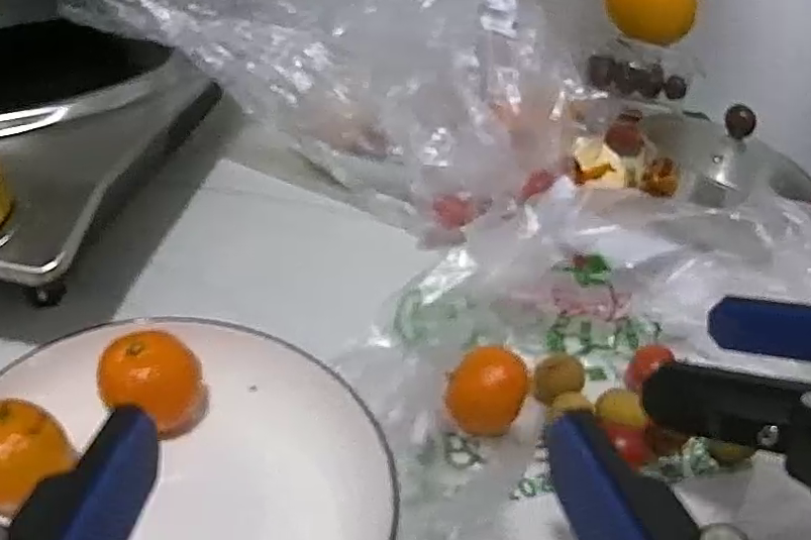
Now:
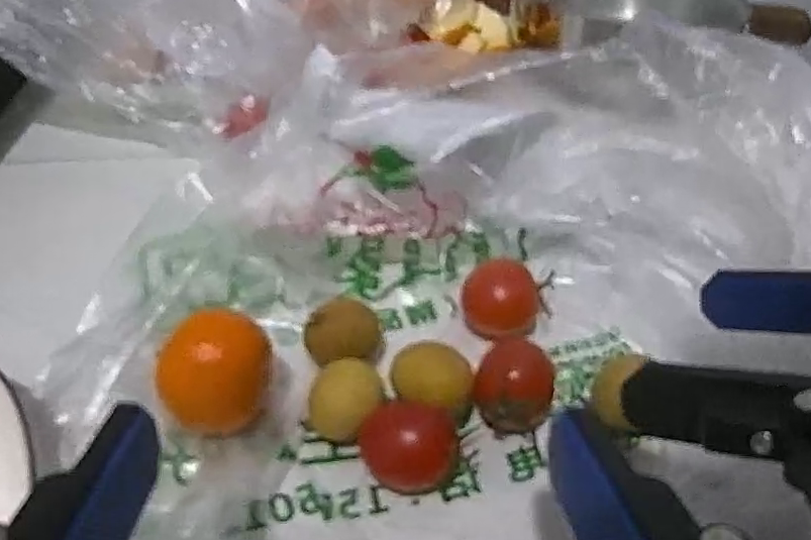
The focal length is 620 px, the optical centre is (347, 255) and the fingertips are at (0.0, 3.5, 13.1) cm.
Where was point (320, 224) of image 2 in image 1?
[538, 301]
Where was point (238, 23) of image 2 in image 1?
[465, 131]
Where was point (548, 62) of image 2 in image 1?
[699, 213]
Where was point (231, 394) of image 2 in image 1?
[508, 408]
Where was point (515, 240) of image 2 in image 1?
[652, 333]
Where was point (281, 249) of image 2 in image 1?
[509, 314]
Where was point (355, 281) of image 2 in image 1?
[550, 345]
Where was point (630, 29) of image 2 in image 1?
[746, 198]
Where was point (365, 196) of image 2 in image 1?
[569, 286]
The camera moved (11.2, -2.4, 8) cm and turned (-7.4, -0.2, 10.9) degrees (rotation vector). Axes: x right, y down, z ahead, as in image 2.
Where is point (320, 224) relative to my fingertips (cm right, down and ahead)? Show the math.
Match in image 1: (538, 301)
Lens distortion: small
With the camera's turn undone = (538, 301) rotated by (7.4, 0.2, -10.9) degrees = (539, 184)
Parallax in x = 539 - 320 = 219 px
Pixels from centre = 539 - 347 = 192 px
Depth = (focal length * move right - pixels from centre * move ahead) / parallax = (620 * 11.2 - 192 * 8) / 219 = (6944 - 1536) / 219 = 5408 / 219 = 24.7 cm
Right of the camera = (x - centre x) * depth / focal length = (320 - 347) * 24.7 / 620 = -1.1 cm
Down from the camera = (y - centre y) * depth / focal length = (224 - 255) * 24.7 / 620 = -1.2 cm
Offset = (right, down, depth) - fingertips = (-1.1, -1.2, 24.7) - (0.0, 3.5, 13.1) = (-1.1, -4.7, 11.6) cm
If I closed now, would that point be between the fingertips? no
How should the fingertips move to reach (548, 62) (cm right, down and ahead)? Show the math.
Match in image 1: (699, 213)
Lens distortion: too large to triangulate
Estimated depth ~ 21.3 cm
Right of the camera ~ 7.4 cm
Down from the camera ~ -7.2 cm
Offset = (right, down, depth) - fingertips = (7.4, -7.2, 21.3) - (0.0, 3.5, 13.1) = (7.4, -10.7, 8.2) cm
If I closed now, would that point be between the fingertips? no
